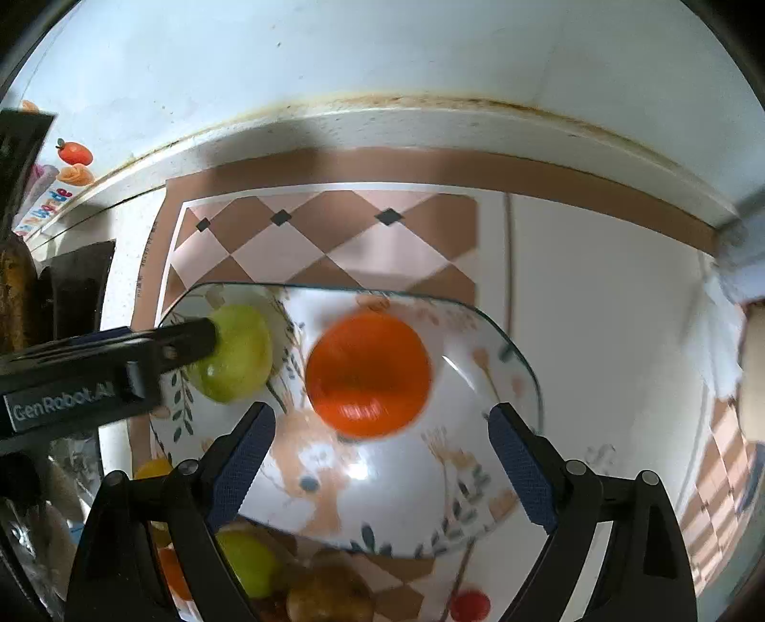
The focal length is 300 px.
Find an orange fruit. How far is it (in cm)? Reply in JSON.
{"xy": [367, 374], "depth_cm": 12.6}
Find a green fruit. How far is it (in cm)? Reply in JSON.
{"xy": [239, 354], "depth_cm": 14.3}
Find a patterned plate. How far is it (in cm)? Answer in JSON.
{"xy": [478, 478], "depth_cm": 15.3}
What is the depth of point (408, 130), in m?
0.176
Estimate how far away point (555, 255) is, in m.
0.172
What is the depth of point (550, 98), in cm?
12.5
